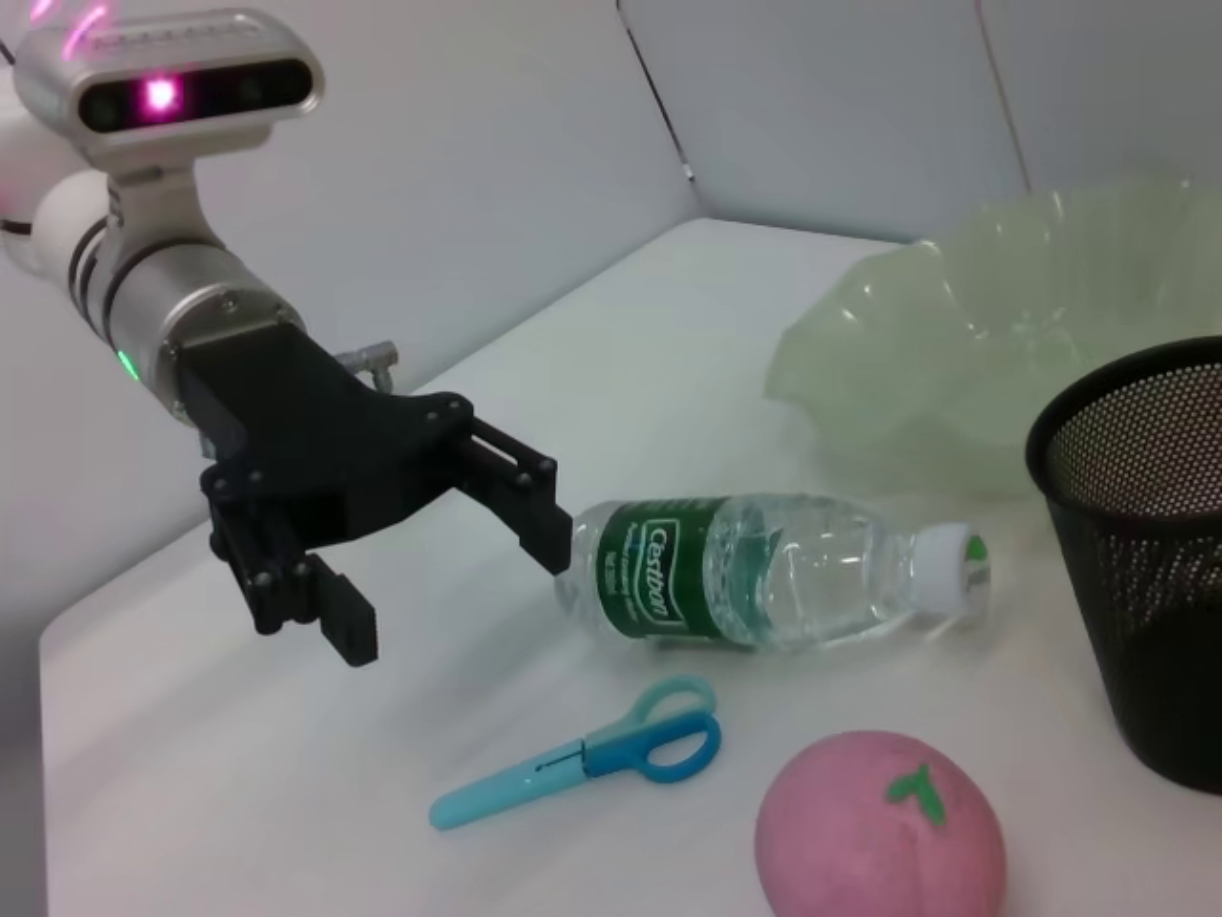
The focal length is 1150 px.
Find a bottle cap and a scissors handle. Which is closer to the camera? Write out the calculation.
Bottle cap: pixel (951, 572), depth ≈ 40.0 cm
Scissors handle: pixel (631, 753), depth ≈ 44.2 cm
Depths: 40.0 < 44.2
Answer: bottle cap
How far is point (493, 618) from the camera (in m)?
0.574
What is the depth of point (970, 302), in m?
0.589
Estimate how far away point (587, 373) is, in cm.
78.2
